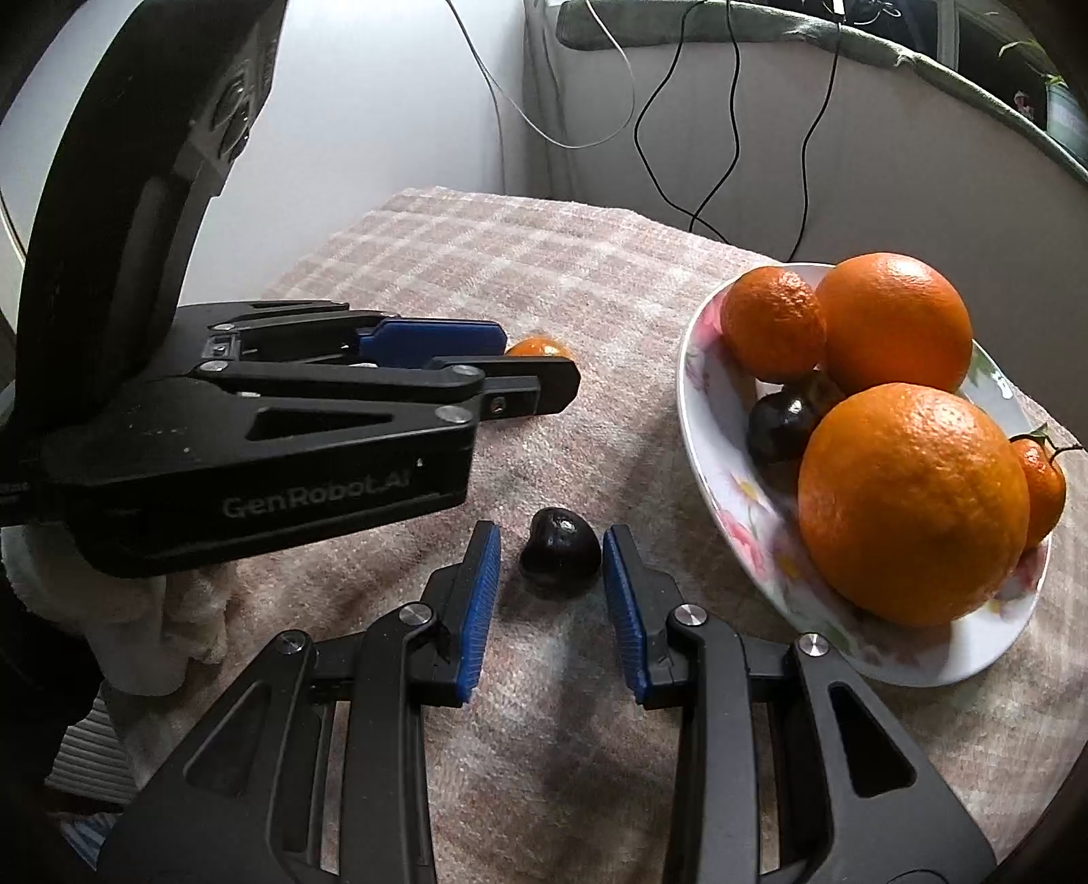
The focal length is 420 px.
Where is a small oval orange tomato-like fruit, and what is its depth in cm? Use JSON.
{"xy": [538, 345], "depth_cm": 16.1}
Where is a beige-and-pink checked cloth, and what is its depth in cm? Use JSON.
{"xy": [549, 774], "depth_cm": 8.5}
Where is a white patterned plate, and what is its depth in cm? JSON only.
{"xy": [715, 394], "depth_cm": 12.7}
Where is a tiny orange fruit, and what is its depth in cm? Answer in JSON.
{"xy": [772, 317], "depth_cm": 11.0}
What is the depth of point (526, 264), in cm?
23.4
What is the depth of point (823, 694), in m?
0.049
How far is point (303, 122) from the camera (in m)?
0.256
